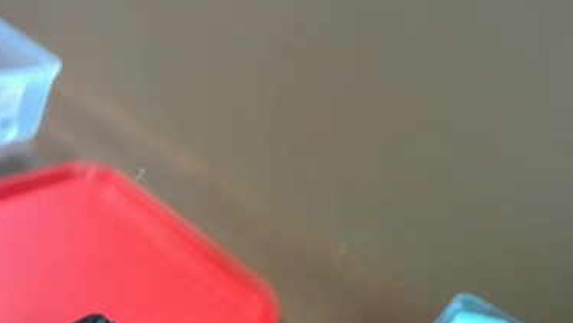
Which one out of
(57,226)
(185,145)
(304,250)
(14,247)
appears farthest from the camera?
(185,145)

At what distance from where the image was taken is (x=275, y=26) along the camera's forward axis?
24.78 inches

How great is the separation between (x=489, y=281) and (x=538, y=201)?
0.404 ft

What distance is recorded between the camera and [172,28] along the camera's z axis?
0.69 m

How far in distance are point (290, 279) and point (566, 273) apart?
33.2cm

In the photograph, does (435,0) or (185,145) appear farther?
(185,145)

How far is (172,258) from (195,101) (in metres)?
0.25

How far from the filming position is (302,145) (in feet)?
2.17

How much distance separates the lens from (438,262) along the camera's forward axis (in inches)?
24.60

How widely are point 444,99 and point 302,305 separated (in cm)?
28.8

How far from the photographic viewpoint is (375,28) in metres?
0.57

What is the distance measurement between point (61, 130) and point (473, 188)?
523mm

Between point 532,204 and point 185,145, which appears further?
point 185,145

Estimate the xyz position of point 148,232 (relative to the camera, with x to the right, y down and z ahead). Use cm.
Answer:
(-14.8, 7.8, 56.4)

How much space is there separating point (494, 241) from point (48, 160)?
1.773 feet

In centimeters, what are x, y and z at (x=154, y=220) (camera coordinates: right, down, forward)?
(-14.5, 6.6, 57.8)

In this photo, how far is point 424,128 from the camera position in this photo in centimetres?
58.4

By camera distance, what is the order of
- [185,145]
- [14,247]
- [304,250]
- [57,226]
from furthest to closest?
1. [185,145]
2. [304,250]
3. [57,226]
4. [14,247]

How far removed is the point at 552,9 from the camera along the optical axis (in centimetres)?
48.6

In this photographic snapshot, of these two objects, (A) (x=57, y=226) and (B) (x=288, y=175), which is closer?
(A) (x=57, y=226)

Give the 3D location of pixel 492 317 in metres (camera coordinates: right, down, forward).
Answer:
(0.206, 0.157, 0.471)

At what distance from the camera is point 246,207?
2.226 feet

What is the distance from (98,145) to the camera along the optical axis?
0.67 metres
